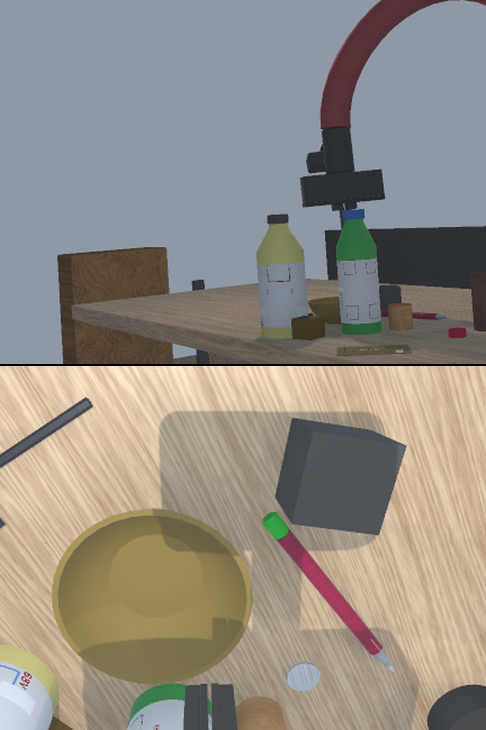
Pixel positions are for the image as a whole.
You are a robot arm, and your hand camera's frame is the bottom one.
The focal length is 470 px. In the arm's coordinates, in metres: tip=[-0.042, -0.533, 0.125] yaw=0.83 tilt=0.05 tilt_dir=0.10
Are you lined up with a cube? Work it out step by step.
Cube: at (337, 476)
Where the gripper would land: (197, 542)
Offset right in the image ≈ 0.061 m
Offset up in the image ≈ 0.041 m
Image right, in the arm's axes = (cos(yaw), sin(yaw)) = (cos(0.83), sin(0.83)) = (0.675, 0.738)
Image up, in the arm's axes = (-sin(yaw), cos(yaw)) = (-0.738, 0.675)
Move = offset right × image right + offset up × image up = 0.061 × (0.675, 0.738) + 0.041 × (-0.738, 0.675) = (0.011, 0.073) m
Goal = tip + move = (-0.042, -0.533) + (0.011, 0.073) = (-0.031, -0.460) m
Length of the move = √(0.011² + 0.073²) = 0.074 m
Lined up (within 0.02 m)? 0.074 ≥ 0.02, so no
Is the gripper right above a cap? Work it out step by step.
Cap: at (474, 727)
Where the gripper would land: (197, 542)
Offset right in the image ≈ 0.168 m
Offset up in the image ≈ -0.128 m
Image right, in the arm's axes = (cos(yaw), sin(yaw)) = (cos(0.83), sin(0.83)) = (0.675, 0.738)
Image up, in the arm's axes = (-sin(yaw), cos(yaw)) = (-0.738, 0.675)
Move = offset right × image right + offset up × image up = 0.168 × (0.675, 0.738) + (-0.128) × (-0.738, 0.675) = (0.208, 0.038) m
Goal = tip + move = (-0.042, -0.533) + (0.208, 0.038) = (0.166, -0.495) m
Length of the move = √(0.208² + 0.038²) = 0.211 m
Lined up (within 0.02 m)? 0.211 ≥ 0.02, so no
